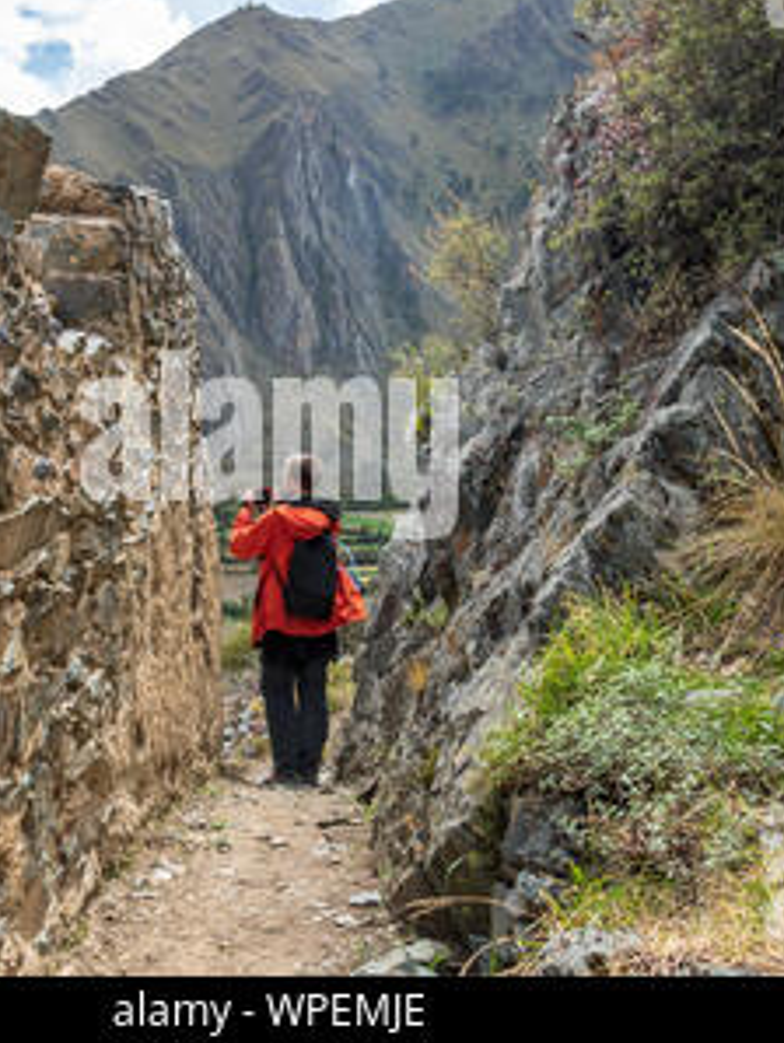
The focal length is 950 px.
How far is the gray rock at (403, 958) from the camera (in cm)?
306.8
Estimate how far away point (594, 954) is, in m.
2.02
